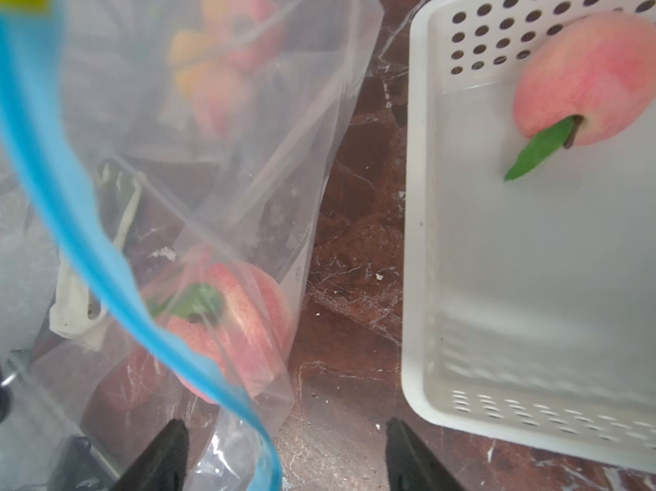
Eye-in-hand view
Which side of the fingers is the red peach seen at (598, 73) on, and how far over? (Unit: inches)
Right: 7.1 inches
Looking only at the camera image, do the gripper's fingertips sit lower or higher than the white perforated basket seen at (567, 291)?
Lower
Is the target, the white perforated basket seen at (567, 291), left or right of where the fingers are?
Right
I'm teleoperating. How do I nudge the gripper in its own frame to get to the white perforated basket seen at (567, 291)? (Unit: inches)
Right: 7.6 inches; down: 1.0 inches; forward: 4.6 inches
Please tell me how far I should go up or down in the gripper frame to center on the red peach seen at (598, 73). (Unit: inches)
Up: 3.9 inches
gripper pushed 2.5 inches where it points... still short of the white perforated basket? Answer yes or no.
Yes
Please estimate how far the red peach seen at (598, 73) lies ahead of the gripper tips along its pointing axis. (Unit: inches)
Approximately 5.6 inches
